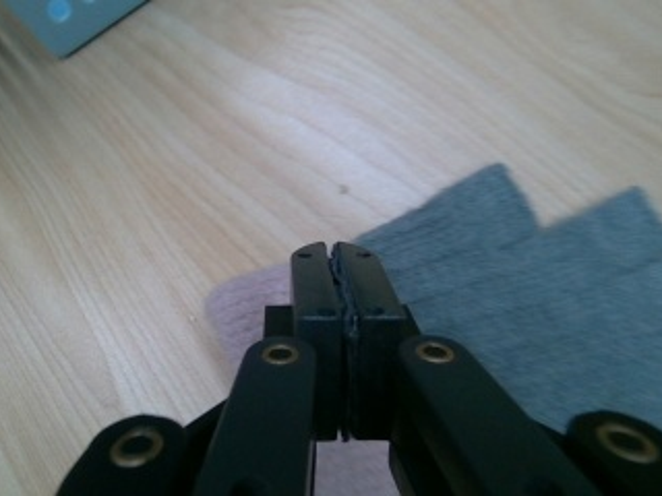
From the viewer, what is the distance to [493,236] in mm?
167

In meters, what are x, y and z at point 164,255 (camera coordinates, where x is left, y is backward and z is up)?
(0.063, -0.166, -0.003)

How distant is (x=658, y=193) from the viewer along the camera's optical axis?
17.5 cm

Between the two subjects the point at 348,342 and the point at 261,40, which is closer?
the point at 348,342

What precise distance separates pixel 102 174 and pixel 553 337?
0.587 feet

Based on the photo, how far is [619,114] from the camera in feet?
0.61

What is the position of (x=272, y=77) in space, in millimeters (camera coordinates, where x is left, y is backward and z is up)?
(26, -191, 73)

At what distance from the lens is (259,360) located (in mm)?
64

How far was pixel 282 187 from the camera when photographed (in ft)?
0.57

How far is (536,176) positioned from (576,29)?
0.07 m

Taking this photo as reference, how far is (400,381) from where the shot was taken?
0.223ft

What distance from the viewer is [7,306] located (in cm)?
15.9

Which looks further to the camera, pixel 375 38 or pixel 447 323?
pixel 375 38

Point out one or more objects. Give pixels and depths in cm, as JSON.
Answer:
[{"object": "glove", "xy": [538, 300], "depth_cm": 16.0}]

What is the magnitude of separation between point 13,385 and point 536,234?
0.20 meters

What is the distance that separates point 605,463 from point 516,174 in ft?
0.46

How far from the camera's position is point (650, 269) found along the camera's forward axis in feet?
0.54
